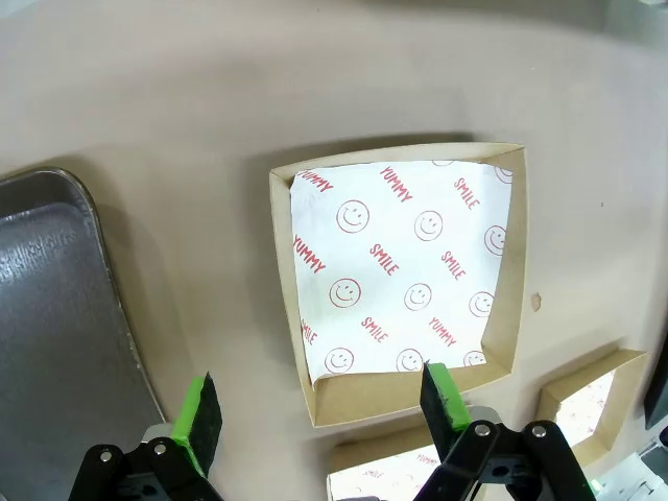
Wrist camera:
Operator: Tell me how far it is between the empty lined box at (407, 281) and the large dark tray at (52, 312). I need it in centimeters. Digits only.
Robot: 21.3
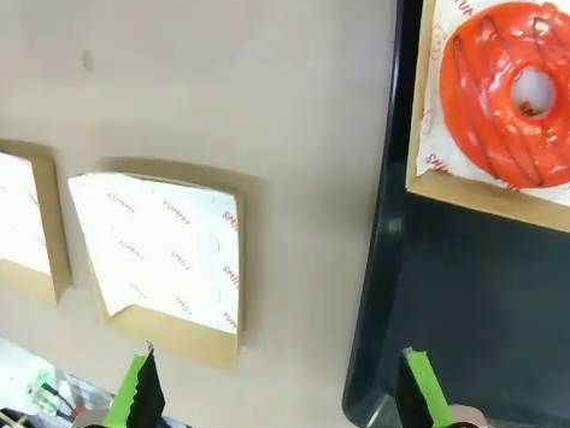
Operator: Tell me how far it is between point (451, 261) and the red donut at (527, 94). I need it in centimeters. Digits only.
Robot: 10.9
